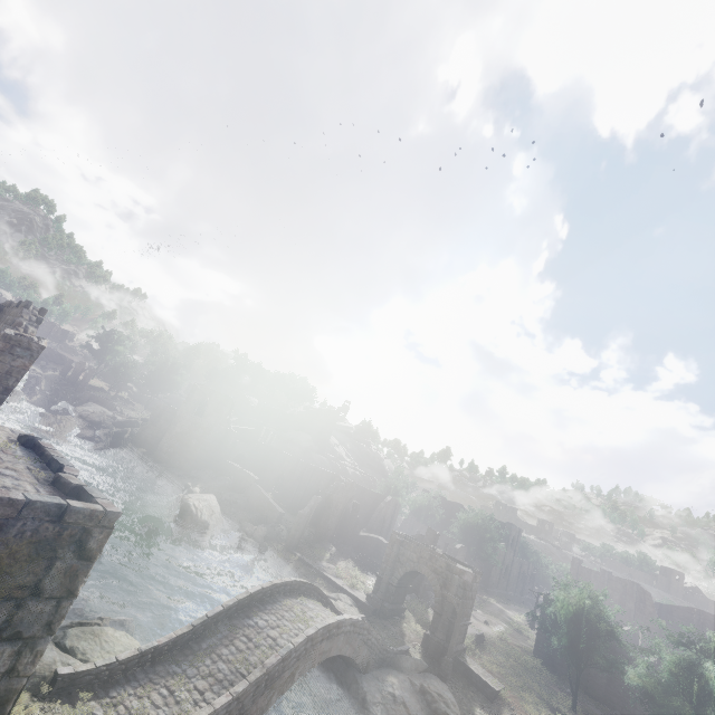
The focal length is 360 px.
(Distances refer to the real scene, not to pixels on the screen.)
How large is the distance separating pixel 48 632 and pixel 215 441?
157ft

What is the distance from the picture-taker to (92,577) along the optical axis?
67.3ft

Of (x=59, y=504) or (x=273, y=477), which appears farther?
(x=273, y=477)

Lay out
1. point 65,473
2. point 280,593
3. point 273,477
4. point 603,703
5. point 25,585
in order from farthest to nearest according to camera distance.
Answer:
point 273,477, point 603,703, point 280,593, point 65,473, point 25,585

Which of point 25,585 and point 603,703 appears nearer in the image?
point 25,585

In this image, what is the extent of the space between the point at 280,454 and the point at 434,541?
27.2 metres

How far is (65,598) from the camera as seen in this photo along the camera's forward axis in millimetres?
6391

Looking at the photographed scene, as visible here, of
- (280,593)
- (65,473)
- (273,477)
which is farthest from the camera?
(273,477)

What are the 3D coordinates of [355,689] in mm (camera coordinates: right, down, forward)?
(-89, 17650, 18984)

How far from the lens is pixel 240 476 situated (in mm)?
46562

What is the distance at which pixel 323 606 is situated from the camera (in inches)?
876

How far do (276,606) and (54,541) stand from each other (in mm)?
15262

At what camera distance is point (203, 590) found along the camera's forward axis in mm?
26016

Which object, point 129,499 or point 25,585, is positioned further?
point 129,499

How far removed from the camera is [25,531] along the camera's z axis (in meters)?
5.81

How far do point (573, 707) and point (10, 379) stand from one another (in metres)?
41.4

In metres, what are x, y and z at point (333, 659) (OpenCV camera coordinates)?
(-1.39, 17.50, 20.70)

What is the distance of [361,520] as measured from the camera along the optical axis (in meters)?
55.8

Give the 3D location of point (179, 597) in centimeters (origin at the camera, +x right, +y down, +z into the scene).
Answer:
(-1178, 1585, 2364)

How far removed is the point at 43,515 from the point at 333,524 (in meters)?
39.8

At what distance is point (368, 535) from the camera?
44.4 meters

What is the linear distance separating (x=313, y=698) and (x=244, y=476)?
29.9 m

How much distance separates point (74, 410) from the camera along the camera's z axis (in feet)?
177
